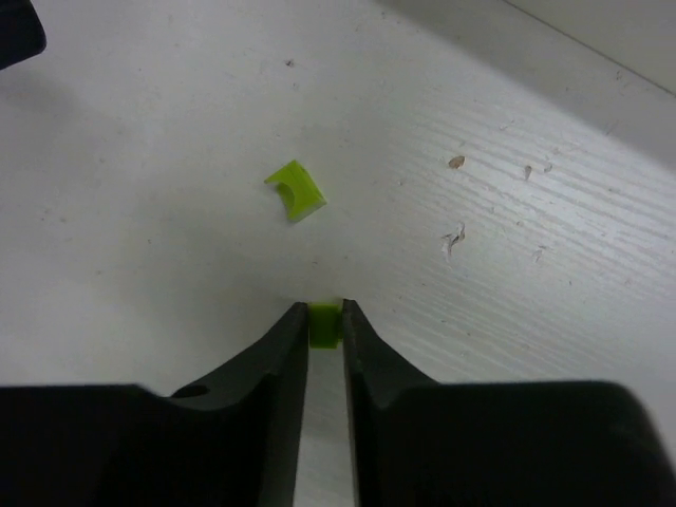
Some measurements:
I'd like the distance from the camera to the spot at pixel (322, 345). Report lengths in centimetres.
Somewhere near 15.0 cm.
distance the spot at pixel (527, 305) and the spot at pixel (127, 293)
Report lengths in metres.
Around 0.150 m, point to point.
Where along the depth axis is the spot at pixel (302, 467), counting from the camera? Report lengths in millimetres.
Looks like 157 mm.
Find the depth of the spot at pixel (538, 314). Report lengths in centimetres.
The depth is 14.5 cm.
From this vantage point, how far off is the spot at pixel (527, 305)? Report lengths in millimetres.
146 mm from the camera.
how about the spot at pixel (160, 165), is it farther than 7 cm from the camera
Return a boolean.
True
